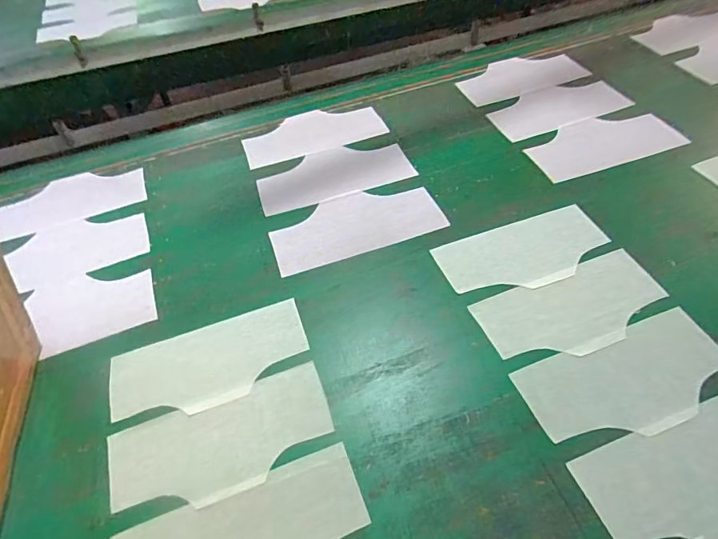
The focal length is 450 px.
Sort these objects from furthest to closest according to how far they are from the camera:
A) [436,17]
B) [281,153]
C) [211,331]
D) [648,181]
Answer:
[436,17] → [281,153] → [648,181] → [211,331]

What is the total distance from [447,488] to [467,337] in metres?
0.208

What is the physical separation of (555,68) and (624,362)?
850 millimetres

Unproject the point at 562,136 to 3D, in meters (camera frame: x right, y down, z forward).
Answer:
(0.435, -0.285, 0.967)

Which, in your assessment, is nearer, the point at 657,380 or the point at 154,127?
the point at 657,380

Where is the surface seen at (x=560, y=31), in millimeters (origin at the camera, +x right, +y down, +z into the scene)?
(589, -697, 1325)

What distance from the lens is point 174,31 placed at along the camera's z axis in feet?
5.110

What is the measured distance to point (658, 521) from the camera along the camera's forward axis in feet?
1.689

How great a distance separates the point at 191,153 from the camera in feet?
3.321

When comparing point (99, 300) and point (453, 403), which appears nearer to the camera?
point (453, 403)

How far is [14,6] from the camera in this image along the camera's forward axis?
1.718 meters

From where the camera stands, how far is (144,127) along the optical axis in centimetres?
109.1

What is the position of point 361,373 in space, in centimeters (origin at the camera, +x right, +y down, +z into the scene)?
(0.4, 14.6, 63.9)

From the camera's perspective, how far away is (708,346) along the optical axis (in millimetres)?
628

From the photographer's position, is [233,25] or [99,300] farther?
[233,25]

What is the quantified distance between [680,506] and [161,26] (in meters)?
1.851

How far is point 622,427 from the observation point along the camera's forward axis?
0.578m

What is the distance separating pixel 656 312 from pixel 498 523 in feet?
1.268

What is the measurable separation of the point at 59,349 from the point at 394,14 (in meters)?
1.319

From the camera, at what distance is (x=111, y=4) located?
168.2cm

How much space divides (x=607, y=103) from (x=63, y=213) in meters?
1.210

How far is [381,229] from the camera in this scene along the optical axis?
0.801 m

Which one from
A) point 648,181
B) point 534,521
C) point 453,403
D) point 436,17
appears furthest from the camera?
point 436,17
